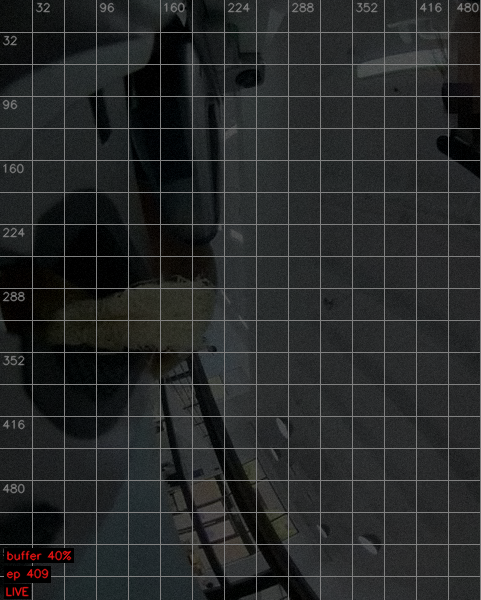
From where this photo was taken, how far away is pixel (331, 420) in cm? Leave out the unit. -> 381
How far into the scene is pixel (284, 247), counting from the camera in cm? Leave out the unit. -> 309
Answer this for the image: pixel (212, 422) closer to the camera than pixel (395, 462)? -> yes
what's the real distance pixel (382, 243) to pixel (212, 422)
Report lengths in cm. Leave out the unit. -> 280
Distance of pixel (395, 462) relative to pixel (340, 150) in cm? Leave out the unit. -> 549
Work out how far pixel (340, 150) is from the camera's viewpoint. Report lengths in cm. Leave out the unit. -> 205
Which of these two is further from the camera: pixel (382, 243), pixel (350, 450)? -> pixel (350, 450)
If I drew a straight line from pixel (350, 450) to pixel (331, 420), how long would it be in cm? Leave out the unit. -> 88
